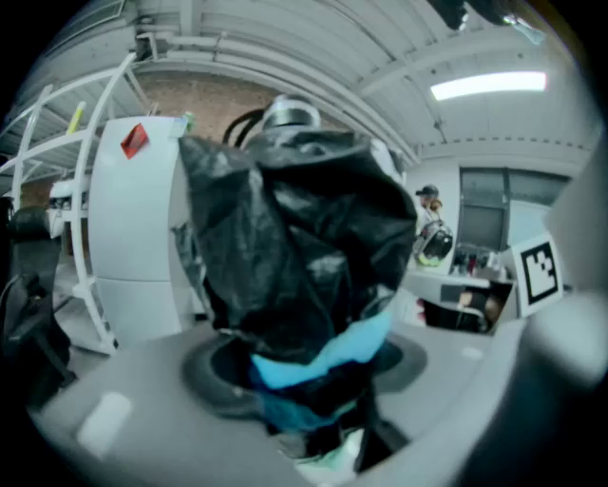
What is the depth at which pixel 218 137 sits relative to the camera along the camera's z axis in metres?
0.992

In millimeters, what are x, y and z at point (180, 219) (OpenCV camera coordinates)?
(-817, -157, 768)

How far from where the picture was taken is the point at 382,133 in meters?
1.622

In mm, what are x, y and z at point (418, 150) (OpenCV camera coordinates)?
(2057, -1673, 1921)

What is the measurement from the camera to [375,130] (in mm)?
1571

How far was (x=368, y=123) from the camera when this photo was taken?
1.467 meters

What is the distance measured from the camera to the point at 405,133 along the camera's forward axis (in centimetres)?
167.3

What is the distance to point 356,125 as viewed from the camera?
61.47 inches

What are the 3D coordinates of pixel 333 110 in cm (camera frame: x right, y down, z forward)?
(35.5, -161.2, 136.1)

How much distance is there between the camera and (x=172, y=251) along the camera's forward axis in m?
0.643

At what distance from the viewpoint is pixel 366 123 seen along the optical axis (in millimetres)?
1464

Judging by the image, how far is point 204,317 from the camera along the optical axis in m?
1.182
